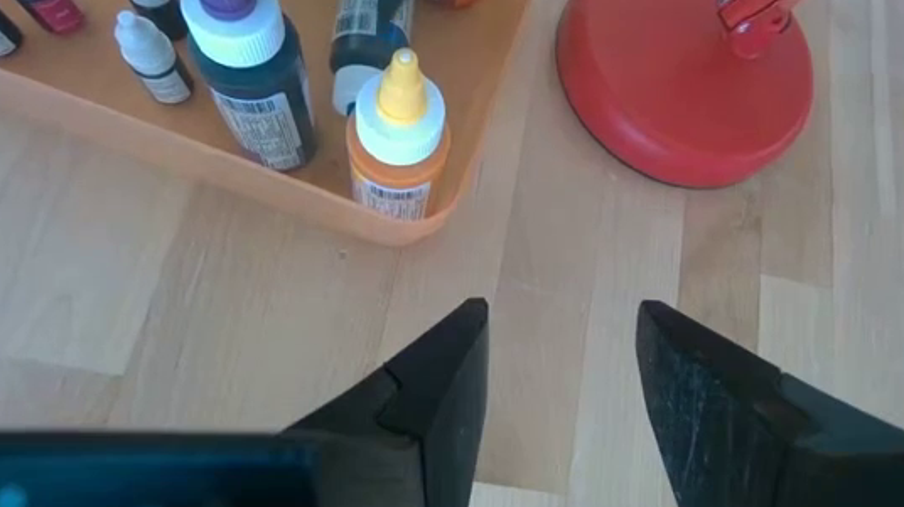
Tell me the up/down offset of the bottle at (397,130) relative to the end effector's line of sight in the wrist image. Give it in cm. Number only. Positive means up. +2.9
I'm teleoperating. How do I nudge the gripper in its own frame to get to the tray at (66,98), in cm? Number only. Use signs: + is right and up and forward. -16.2, +3.6, +9.5
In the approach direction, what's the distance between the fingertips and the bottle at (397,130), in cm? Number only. 7.1
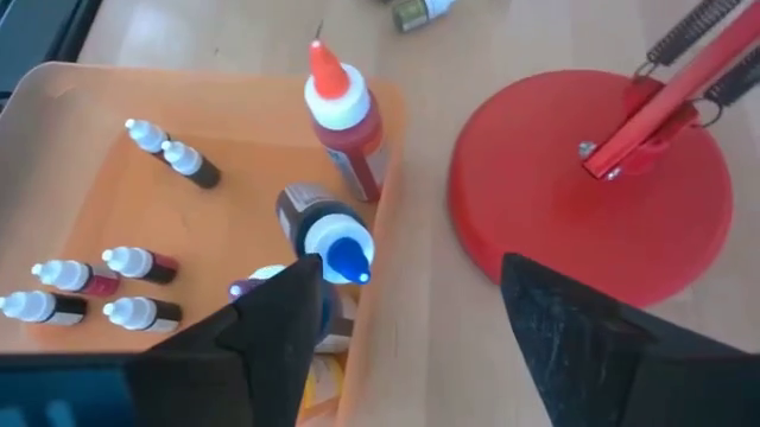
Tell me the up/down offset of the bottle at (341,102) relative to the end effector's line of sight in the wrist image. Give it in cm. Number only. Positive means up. +4.2
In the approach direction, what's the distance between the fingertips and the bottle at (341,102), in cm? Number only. 7.8
